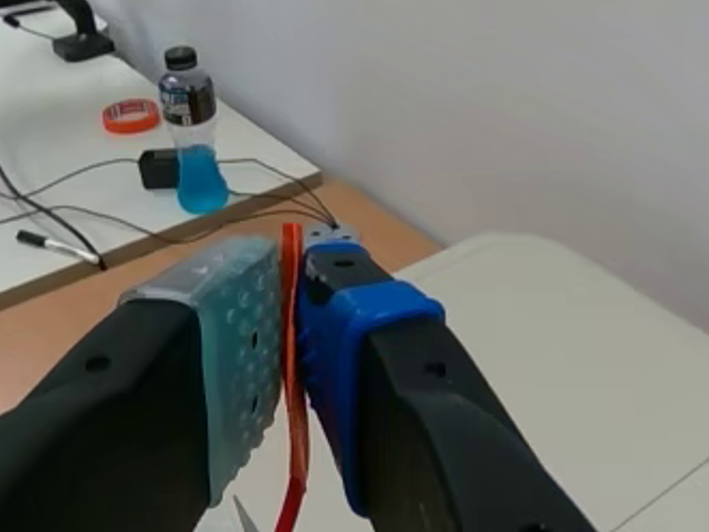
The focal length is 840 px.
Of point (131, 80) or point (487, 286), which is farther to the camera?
point (131, 80)

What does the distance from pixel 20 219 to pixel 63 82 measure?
0.478 meters

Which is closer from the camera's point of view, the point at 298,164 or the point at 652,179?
the point at 652,179

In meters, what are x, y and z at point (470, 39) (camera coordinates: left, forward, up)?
(-0.124, 0.889, 0.242)

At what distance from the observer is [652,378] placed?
575 millimetres

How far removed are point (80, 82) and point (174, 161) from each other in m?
0.482

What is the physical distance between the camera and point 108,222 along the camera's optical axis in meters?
1.158

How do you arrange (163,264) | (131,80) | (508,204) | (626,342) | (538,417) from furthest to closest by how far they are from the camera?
(131,80)
(163,264)
(508,204)
(626,342)
(538,417)

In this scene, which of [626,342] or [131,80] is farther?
[131,80]

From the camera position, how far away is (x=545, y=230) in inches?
36.08

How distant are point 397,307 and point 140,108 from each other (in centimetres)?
141.2

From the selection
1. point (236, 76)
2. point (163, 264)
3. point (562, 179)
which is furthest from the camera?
point (236, 76)

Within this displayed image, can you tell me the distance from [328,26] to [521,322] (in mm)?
617

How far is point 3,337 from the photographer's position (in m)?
0.984

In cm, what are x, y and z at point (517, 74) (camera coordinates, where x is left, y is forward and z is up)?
(-16.7, 85.5, 19.7)

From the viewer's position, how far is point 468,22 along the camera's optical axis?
2.897ft

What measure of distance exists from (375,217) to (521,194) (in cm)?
27.9

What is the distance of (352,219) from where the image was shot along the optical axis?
3.773ft

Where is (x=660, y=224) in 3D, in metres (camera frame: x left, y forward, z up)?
(-0.286, 0.776, 0.039)

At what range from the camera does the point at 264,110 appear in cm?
136.4

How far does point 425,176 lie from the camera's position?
1.063 m

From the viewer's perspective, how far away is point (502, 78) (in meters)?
0.876

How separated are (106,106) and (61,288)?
0.496 m
